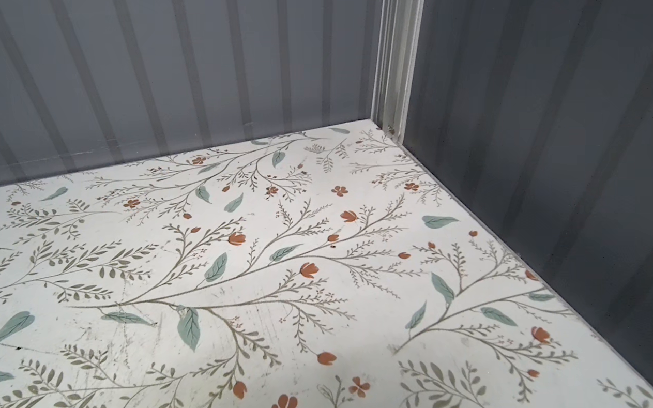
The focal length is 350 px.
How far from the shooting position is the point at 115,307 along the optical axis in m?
0.247

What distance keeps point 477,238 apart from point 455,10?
0.225 metres

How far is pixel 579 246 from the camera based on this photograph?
28.9cm

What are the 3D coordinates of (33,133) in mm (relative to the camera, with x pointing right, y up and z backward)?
(-341, 76, -389)

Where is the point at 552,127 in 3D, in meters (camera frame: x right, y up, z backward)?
(0.181, 0.056, -0.299)

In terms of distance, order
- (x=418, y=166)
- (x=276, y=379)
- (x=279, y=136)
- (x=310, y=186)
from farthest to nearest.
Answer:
(x=279, y=136), (x=418, y=166), (x=310, y=186), (x=276, y=379)

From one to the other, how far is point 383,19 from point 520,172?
252 millimetres

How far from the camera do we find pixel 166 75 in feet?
1.345

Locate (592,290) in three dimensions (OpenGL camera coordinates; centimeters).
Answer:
(20.8, -6.5, -28.3)

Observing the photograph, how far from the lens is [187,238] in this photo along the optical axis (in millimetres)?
306

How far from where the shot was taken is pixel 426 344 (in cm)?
23.1

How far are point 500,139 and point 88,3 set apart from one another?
42.6cm

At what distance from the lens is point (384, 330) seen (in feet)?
0.779

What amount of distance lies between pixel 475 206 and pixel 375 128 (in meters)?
0.157

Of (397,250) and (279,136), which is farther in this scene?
(279,136)

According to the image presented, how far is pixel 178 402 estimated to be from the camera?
19.6cm

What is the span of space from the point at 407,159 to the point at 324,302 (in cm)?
21.4

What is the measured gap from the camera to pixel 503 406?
0.200 m

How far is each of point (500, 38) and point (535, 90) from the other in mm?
60

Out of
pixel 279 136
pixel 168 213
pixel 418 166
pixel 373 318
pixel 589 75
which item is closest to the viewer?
pixel 373 318

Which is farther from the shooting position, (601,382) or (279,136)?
(279,136)

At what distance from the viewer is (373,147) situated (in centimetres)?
43.3

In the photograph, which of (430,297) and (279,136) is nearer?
(430,297)
